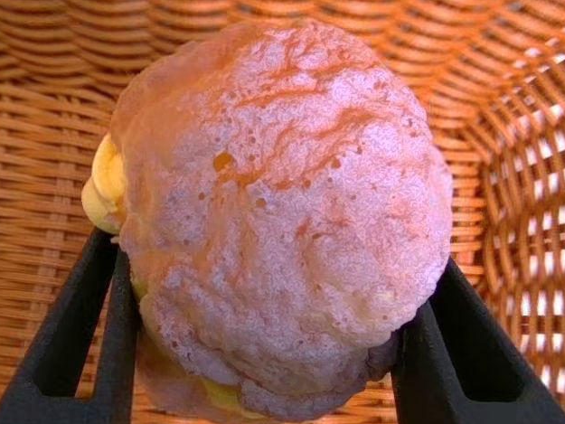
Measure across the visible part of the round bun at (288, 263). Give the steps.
Actual span ~ 6.5 cm
Edges: (271, 26), (300, 420)
Apparent span = sqrt((300 - 271)**2 + (420 - 26)**2) = 395 px
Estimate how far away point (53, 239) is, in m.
0.199
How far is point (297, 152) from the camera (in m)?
0.084
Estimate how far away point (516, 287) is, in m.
0.203
